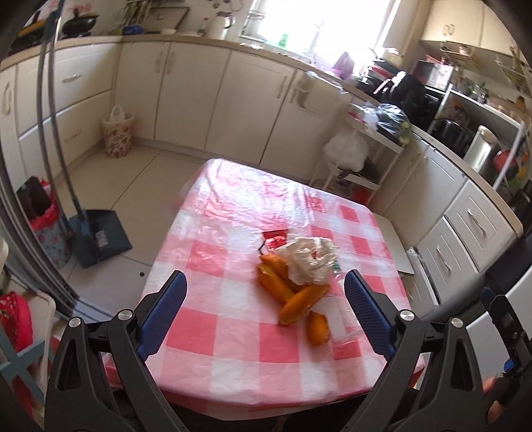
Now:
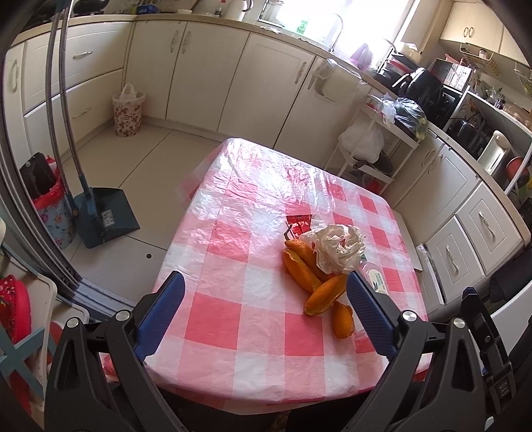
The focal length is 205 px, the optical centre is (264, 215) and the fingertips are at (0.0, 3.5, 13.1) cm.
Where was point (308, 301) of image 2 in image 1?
[281, 311]
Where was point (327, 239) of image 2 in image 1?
[298, 252]
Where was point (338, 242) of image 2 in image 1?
[308, 255]
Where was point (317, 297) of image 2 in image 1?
[290, 307]
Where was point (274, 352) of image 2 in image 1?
[249, 358]
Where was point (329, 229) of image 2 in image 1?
[300, 242]
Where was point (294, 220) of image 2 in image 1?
[270, 235]
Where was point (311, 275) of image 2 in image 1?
[284, 287]
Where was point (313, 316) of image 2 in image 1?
[287, 325]
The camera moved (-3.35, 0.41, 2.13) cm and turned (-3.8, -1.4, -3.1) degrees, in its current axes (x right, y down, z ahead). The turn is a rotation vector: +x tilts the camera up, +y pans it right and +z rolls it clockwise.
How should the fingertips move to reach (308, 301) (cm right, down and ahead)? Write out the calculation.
In image 1: (281, 311)
Lens distortion: too large to triangulate
Estimated depth ≈ 24.3 cm
Right of the camera ≈ 5.6 cm
Down from the camera ≈ 11.0 cm
Offset = (right, down, depth) - fingertips = (5.6, 11.0, 24.3) - (0.0, 3.5, 13.1) = (5.6, 7.5, 11.2) cm
Would the fingertips close on that exact spot? no
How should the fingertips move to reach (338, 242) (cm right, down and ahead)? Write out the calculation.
In image 1: (308, 255)
Lens distortion: too large to triangulate
Estimated depth ≈ 26.9 cm
Right of the camera ≈ 10.2 cm
Down from the camera ≈ 3.7 cm
Offset = (right, down, depth) - fingertips = (10.2, 3.7, 26.9) - (0.0, 3.5, 13.1) = (10.2, 0.2, 13.8) cm
Would the fingertips close on that exact spot? no
